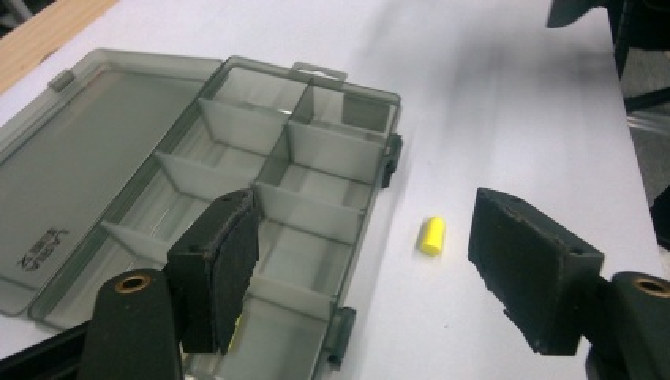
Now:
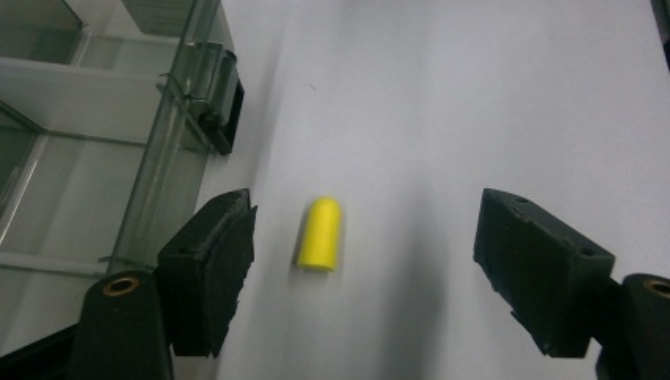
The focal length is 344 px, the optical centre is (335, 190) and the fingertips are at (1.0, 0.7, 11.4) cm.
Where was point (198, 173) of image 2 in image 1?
[372, 195]
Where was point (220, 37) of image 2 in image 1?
[397, 131]
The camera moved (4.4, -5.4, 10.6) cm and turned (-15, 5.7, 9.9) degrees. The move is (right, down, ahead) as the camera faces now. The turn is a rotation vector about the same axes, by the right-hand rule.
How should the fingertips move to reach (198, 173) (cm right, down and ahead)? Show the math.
Match in image 1: (372, 195)
Lens distortion: small
Without the rotation = (372, 195) rotated by (15, -5.7, -9.9) degrees = (331, 100)
Disparity in x = 331 - 198 = 133 px
Pixels from centre = 331 - 335 = -4 px
Depth = (focal length * move right - pixels from centre * move ahead) / disparity = (344 * 4.4 - (-4) * 10.6) / 133 = (1513.6 - (-42.4)) / 133 = 1556 / 133 = 11.7 cm
Right of the camera = (x - centre x) * depth / focal length = (198 - 335) * 11.7 / 344 = -4.7 cm
Down from the camera = (y - centre y) * depth / focal length = (173 - 190) * 11.7 / 344 = -0.6 cm
From the fingertips = (right, down, depth) - fingertips = (-4.7, -0.6, 11.7) - (1.0, 0.7, 11.4) = (-5.7, -1.3, 0.3) cm
Between the fingers? no
